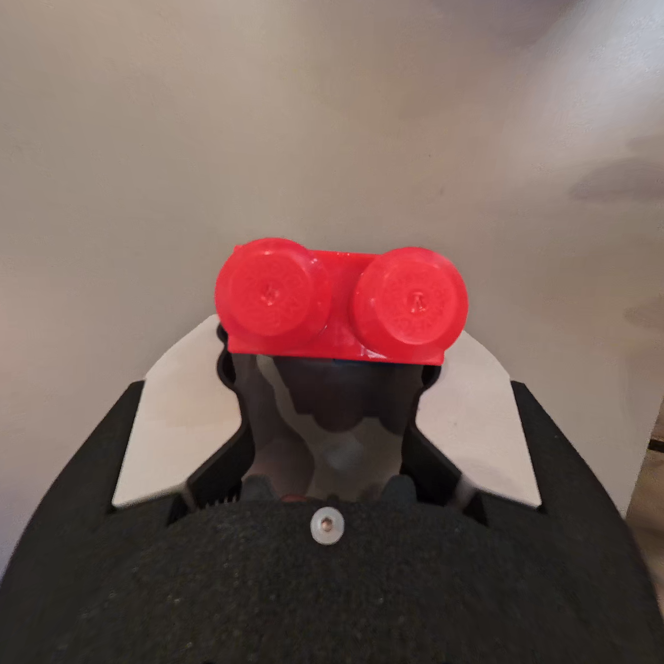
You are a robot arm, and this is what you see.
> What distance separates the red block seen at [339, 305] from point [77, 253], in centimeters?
15.9
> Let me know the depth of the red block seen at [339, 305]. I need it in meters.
0.078
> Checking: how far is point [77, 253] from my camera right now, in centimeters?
14.9
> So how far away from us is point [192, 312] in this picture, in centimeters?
14.4
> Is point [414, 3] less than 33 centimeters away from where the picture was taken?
yes
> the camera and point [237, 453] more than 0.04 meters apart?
yes
